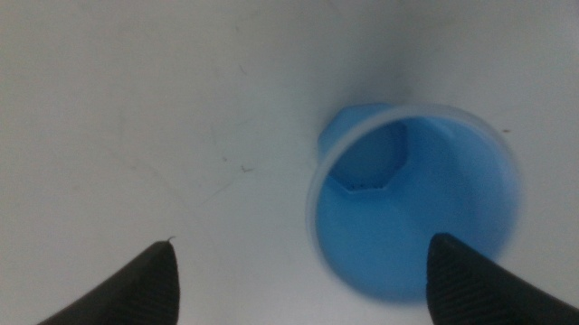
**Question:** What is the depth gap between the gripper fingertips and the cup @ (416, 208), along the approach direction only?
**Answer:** 7.8 cm

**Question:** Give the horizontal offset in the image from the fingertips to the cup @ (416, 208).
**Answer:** 5.8 cm to the right

